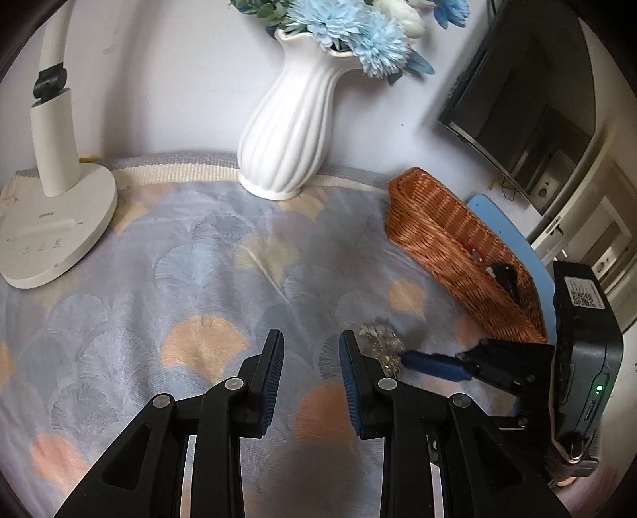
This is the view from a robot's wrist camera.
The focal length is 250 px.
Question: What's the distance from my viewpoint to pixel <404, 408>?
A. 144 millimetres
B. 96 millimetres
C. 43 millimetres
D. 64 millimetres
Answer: D

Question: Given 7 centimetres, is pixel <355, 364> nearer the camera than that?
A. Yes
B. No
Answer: B

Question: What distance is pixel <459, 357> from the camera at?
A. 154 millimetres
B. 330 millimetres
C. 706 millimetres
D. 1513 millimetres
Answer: A

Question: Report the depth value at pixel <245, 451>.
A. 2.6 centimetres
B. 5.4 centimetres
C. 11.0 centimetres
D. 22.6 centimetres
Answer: C

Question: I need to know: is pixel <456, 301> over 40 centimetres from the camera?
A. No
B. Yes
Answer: A

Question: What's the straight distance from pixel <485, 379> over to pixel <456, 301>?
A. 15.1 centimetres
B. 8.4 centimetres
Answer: A

